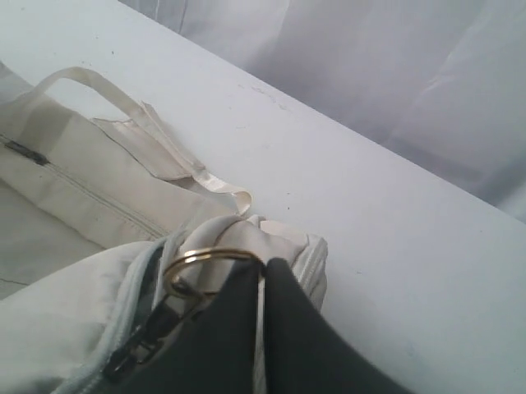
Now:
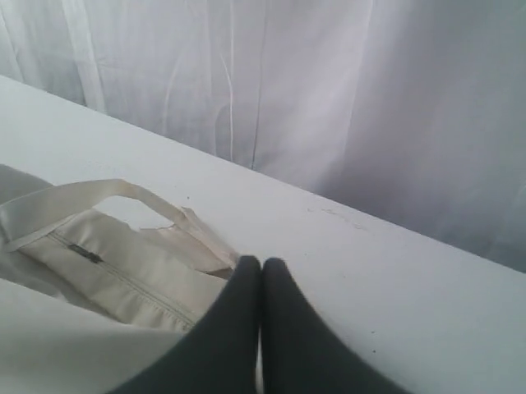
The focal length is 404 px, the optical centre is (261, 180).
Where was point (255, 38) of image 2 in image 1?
out of view
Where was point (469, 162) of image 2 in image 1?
[390, 59]
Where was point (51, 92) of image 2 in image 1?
out of view
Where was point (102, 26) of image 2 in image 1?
out of view
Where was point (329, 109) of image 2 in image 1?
out of view
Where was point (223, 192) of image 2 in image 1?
[152, 53]
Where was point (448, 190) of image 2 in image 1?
[365, 83]
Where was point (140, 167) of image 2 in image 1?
[54, 9]
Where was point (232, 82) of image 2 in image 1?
out of view
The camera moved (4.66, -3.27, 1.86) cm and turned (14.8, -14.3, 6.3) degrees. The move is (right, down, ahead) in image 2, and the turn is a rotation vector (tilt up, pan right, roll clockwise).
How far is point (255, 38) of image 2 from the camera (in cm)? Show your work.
Same point in image 1: out of view, so can't triangulate
Depth by eye ~ 65.9 cm
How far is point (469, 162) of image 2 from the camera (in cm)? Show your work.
Same point in image 1: (390, 59)
Lens distortion: small
Without the rotation = (390, 59) rotated by (-14.8, 14.3, -6.3) degrees = (494, 140)
Shift in x = 494 - 469 = 25 px
Pixels from centre = 494 - 261 = 233 px
Depth = (focal length * move right - pixels from centre * move ahead) / shift = (404 * 4.66 - 233 * 1.86) / 25 = (1882.64 - 433.38) / 25 = 1449.26 / 25 = 58.0 cm
